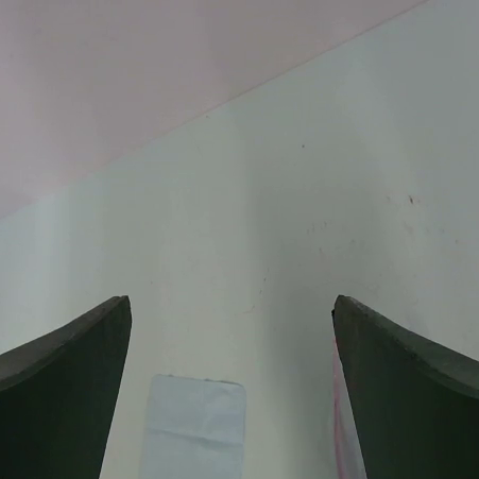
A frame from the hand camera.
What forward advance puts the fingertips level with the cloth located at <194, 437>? About 0.058 m, forward only.
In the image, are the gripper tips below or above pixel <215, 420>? In the image, the gripper tips are above pixel <215, 420>.
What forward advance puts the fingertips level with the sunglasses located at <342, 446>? About 0.027 m, forward only.
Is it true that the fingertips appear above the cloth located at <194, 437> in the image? Yes.
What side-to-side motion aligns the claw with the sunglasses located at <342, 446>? Maybe 0.104 m to the right.
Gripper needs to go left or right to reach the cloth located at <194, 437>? Easy: left.
